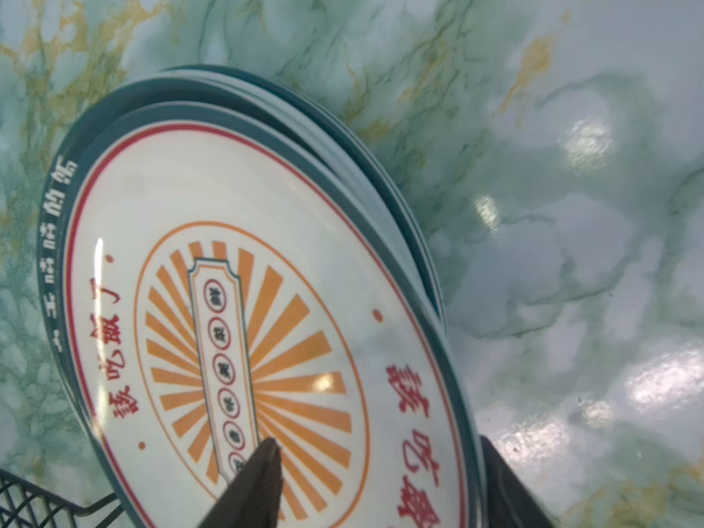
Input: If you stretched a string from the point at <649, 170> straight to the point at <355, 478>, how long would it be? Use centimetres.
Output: About 11.8 centimetres apart.
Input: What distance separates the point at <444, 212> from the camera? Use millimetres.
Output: Somewhere near 120 millimetres.
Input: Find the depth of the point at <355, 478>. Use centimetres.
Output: Close to 11.1 centimetres.
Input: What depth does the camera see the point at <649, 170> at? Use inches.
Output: 3.7 inches.
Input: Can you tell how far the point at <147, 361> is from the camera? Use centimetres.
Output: About 15.8 centimetres.
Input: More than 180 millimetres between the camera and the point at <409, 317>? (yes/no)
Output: No.
